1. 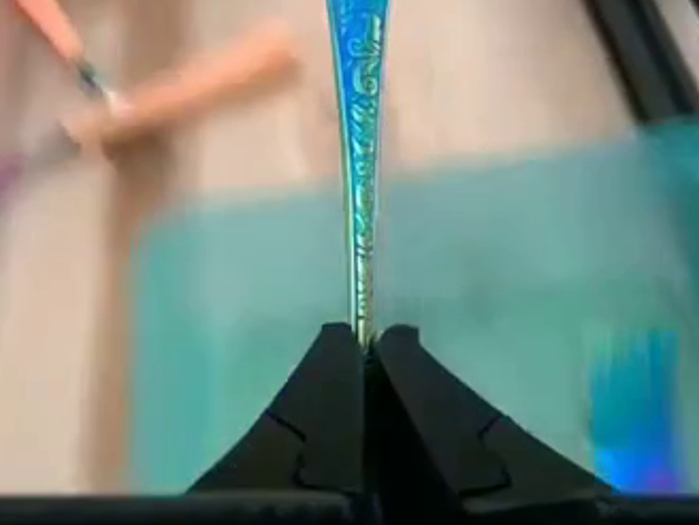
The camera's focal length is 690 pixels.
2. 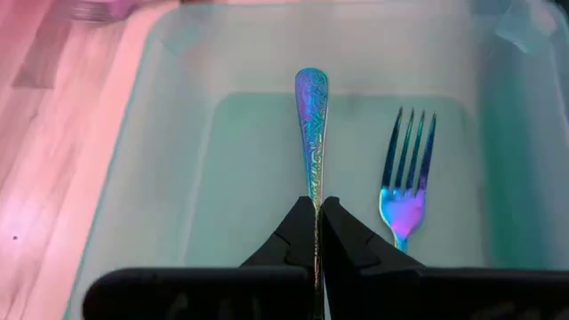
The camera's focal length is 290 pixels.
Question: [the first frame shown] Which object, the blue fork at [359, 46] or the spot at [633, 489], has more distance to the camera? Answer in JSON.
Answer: {"result": "spot at [633, 489]"}

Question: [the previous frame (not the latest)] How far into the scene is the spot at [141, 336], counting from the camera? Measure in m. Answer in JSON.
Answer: {"result_m": 0.264}

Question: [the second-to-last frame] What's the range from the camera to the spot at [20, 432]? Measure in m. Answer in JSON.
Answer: {"result_m": 0.248}

